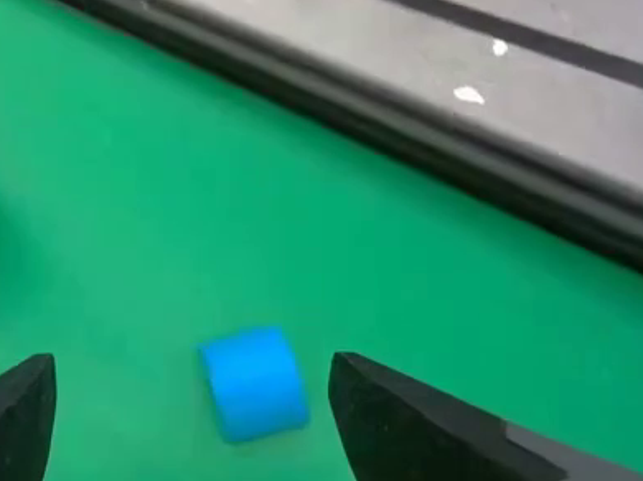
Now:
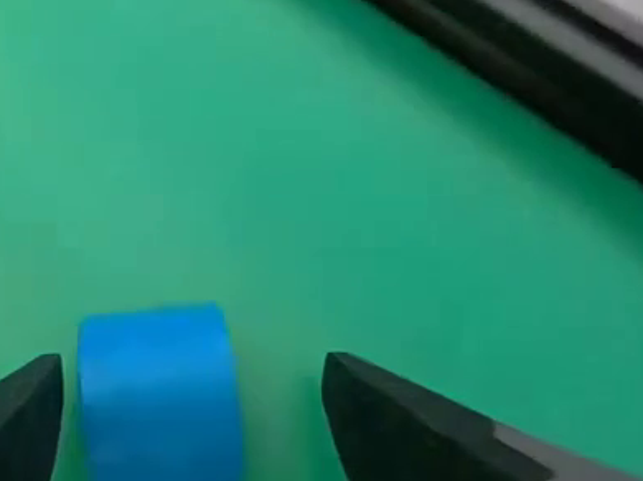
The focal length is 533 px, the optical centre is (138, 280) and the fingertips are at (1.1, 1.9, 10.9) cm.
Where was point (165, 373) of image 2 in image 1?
[255, 369]
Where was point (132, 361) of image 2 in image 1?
[235, 365]
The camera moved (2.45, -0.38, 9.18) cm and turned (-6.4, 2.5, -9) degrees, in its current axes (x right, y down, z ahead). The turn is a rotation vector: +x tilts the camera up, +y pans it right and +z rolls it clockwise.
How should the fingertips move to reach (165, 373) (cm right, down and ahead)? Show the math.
Match in image 1: (255, 369)
Lens distortion: small
Without the rotation = (255, 369) rotated by (6.4, -2.5, 9) degrees = (219, 323)
Parallax in x = 219 - 165 = 54 px
Pixels from centre = 219 - 138 = 81 px
Depth = (focal length * move right - pixels from centre * move ahead) / parallax = (533 * 2.45 - 81 * 9.18) / 54 = (1305.85 - 743.58) / 54 = 562.27 / 54 = 10.4 cm
Right of the camera = (x - centre x) * depth / focal length = (165 - 138) * 10.4 / 533 = 0.5 cm
Down from the camera = (y - centre y) * depth / focal length = (373 - 280) * 10.4 / 533 = 1.8 cm
From the fingertips = (right, down, depth) - fingertips = (0.5, 1.8, 10.4) - (1.1, 1.9, 10.9) = (-0.6, -0.1, -0.5) cm
Between the fingers? yes
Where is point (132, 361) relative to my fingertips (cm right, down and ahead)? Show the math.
Match in image 1: (235, 365)
Lens distortion: small
Without the rotation = (235, 365) rotated by (6.4, -2.5, 9) degrees = (201, 317)
Parallax in x = 201 - 132 = 69 px
Pixels from centre = 201 - 138 = 63 px
Depth = (focal length * move right - pixels from centre * move ahead) / parallax = (533 * 2.45 - 63 * 9.18) / 69 = (1305.85 - 578.34) / 69 = 727.51 / 69 = 10.5 cm
Right of the camera = (x - centre x) * depth / focal length = (132 - 138) * 10.5 / 533 = -0.1 cm
Down from the camera = (y - centre y) * depth / focal length = (361 - 280) * 10.5 / 533 = 1.6 cm
From the fingertips = (right, down, depth) - fingertips = (-0.1, 1.6, 10.5) - (1.1, 1.9, 10.9) = (-1.2, -0.3, -0.4) cm
Between the fingers? yes
